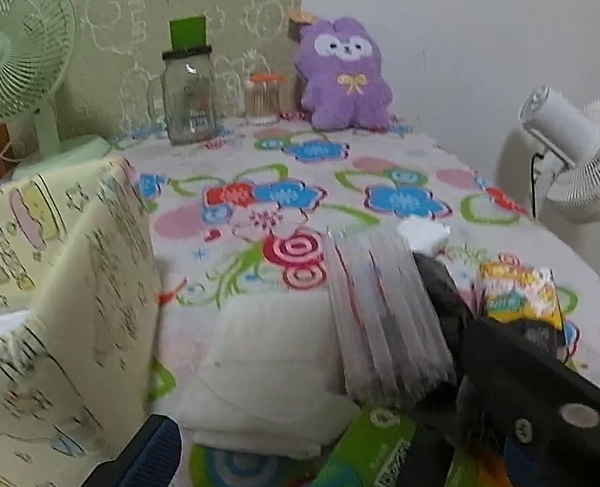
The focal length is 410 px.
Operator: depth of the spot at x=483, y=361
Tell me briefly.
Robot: It's about 0.085 meters away.
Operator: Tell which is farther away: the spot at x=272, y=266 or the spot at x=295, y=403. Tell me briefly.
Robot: The spot at x=272, y=266 is deeper.
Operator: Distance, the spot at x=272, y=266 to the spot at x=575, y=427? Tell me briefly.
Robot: Best guess: 0.248 meters.
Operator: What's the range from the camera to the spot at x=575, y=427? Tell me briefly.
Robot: 0.046 meters or so.
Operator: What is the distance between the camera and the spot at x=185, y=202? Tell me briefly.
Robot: 0.392 meters, roughly.
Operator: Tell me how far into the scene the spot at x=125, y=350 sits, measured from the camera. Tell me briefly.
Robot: The depth is 0.163 meters.
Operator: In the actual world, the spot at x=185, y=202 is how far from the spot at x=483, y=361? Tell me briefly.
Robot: 0.351 meters
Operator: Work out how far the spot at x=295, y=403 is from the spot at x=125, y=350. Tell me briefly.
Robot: Estimated: 0.078 meters.
